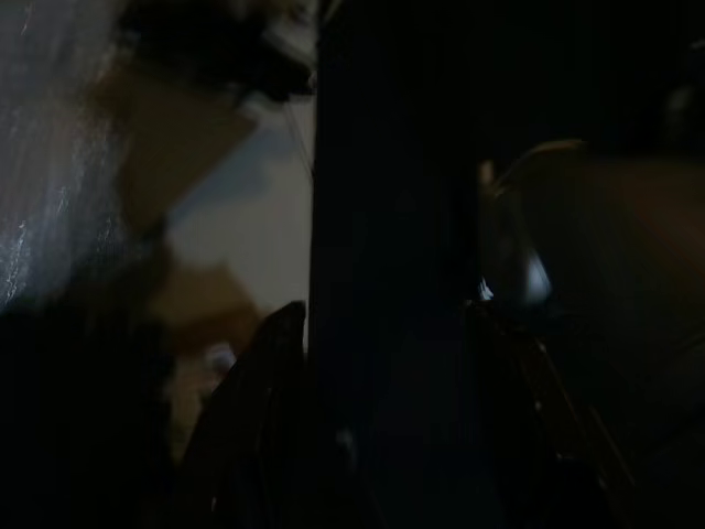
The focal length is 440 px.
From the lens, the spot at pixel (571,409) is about 2.8in away.
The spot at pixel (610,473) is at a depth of 2.4in.
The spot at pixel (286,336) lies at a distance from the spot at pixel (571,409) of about 2.1in.
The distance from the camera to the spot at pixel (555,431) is 2.7in.
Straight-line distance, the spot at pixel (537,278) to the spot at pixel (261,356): 7.0in.
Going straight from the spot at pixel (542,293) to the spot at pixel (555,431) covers 6.3in.
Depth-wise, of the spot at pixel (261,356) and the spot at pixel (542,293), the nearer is the spot at pixel (261,356).
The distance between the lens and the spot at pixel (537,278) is 8.8in.
